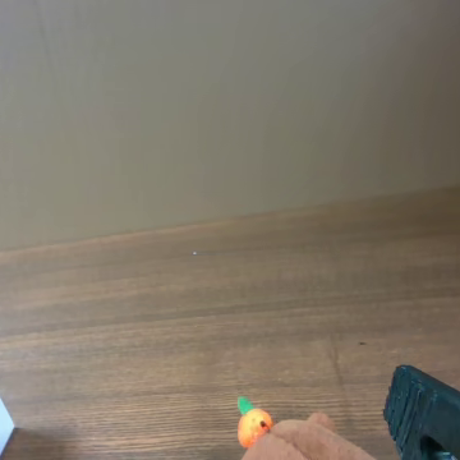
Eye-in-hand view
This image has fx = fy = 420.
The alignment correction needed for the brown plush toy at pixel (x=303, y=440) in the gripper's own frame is 53 millimetres right and 104 millimetres down.
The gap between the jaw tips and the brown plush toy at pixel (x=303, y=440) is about 134 millimetres.
